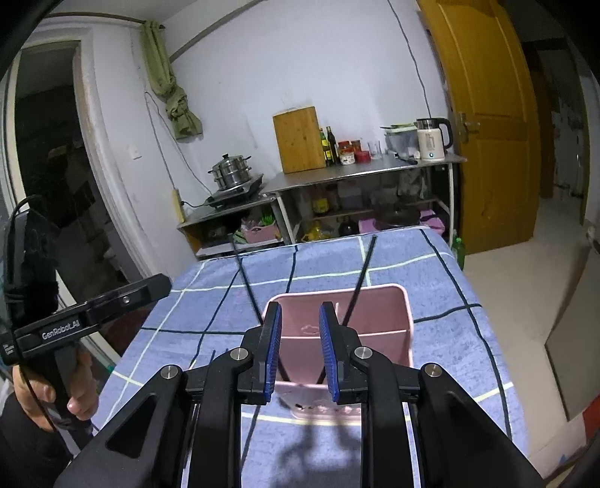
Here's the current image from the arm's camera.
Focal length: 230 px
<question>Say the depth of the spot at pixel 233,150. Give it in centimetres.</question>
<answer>Close to 160.1 centimetres.</answer>
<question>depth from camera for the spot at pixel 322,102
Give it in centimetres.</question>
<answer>133.1 centimetres or so.</answer>
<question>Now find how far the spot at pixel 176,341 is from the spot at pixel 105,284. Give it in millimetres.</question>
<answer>Roughly 3537 millimetres in a straight line.</answer>
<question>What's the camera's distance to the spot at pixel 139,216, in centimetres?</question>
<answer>I'd estimate 113.1 centimetres.</answer>
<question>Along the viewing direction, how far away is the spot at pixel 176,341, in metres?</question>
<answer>Close to 0.430 metres.</answer>
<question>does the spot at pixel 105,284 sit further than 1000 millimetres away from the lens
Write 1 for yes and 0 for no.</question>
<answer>1</answer>
